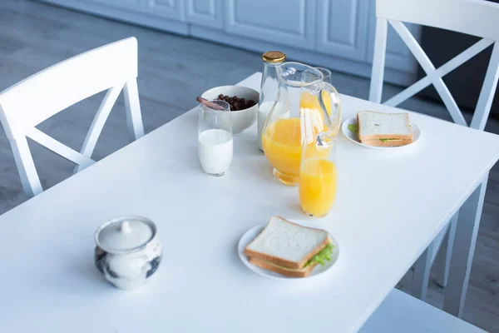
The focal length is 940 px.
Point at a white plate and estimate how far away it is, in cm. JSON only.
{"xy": [278, 275], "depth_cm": 165.1}
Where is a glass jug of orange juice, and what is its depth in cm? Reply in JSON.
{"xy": [298, 117], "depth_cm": 189.6}
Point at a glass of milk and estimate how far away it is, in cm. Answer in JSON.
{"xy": [214, 138], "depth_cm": 195.3}
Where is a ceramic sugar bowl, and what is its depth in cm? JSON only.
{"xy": [127, 250], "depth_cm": 157.2}
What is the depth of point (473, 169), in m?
1.949
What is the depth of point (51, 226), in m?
1.795
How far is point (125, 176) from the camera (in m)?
1.943
